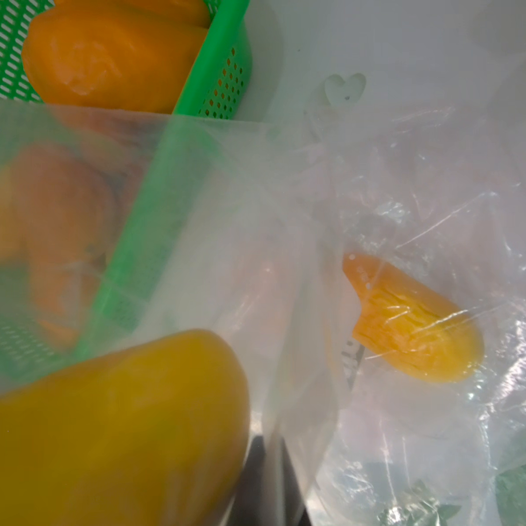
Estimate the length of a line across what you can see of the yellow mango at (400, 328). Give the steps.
Actual size ≈ 5.9 cm
Edges: (383, 357), (426, 286)
Size in the image = √((426 - 383)² + (357 - 286)²) = 83 px
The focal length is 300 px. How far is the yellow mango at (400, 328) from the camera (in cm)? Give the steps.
Distance from the camera = focal length × actual size / size in the image = 300 × 5.9 / 83 = 21.3 cm
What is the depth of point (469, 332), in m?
0.21
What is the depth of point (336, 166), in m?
0.25
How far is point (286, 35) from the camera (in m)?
0.26
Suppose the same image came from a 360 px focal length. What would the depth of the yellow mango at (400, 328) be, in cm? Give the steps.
Distance from the camera = focal length × actual size / size in the image = 360 × 5.9 / 83 = 25.6 cm
